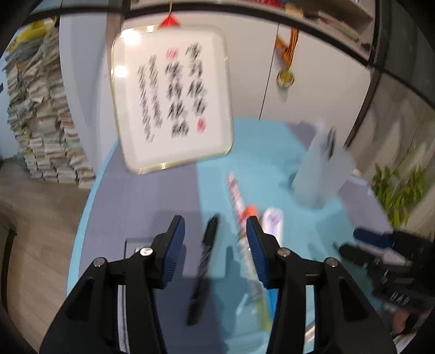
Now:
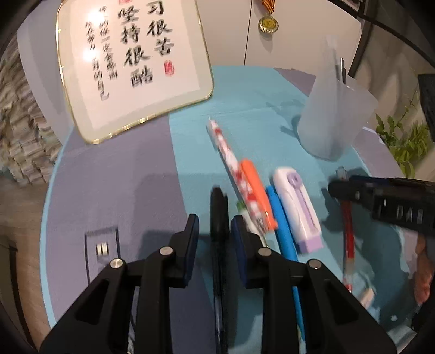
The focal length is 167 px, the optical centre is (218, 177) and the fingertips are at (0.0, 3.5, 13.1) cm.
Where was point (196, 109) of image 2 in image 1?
[218, 161]
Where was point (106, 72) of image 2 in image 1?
[153, 120]
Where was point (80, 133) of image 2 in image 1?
[125, 162]
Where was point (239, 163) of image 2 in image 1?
[245, 208]
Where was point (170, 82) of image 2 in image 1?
[200, 137]
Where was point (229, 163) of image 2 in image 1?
[237, 207]
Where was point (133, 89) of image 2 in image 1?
[172, 139]
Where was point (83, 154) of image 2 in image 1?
[124, 178]
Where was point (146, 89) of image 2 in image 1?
[181, 140]
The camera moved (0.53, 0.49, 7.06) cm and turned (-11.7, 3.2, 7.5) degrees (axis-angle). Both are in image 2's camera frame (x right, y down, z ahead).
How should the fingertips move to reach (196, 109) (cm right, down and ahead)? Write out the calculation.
Same point in image 1: (218, 161)
Lens distortion: too large to triangulate
Depth by eye ~ 20.7 cm
Right of the camera ~ -2.8 cm
Down from the camera ~ -9.0 cm
Offset = (right, down, depth) - fingertips = (-2.8, -9.0, 20.7) - (0.0, 3.5, 13.1) = (-2.8, -12.5, 7.6) cm
Would closing now pinch that exact spot? no
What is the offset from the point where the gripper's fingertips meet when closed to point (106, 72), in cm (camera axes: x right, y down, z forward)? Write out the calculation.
Same point in image 1: (153, 120)
Lens distortion: too large to triangulate
Depth by eye ~ 13.5 cm
Right of the camera ~ -13.2 cm
Down from the camera ~ -12.4 cm
Offset = (right, down, depth) - fingertips = (-13.2, -12.4, 13.5) - (0.0, 3.5, 13.1) = (-13.2, -15.9, 0.4) cm
Would closing now pinch that exact spot? no
